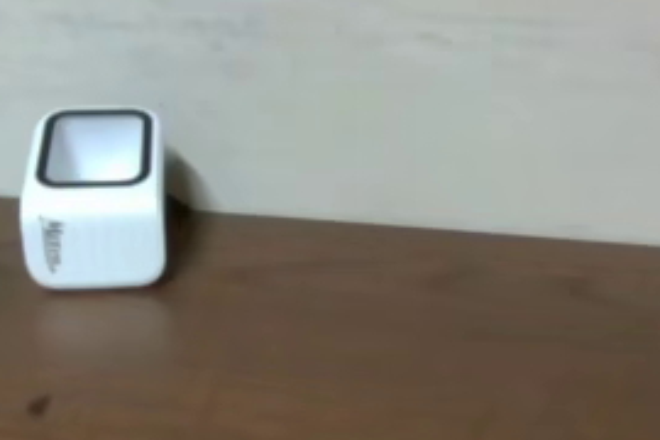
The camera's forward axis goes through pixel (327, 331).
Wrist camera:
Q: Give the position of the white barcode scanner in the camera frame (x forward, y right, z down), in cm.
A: (48.7, -14.3, -8.3)
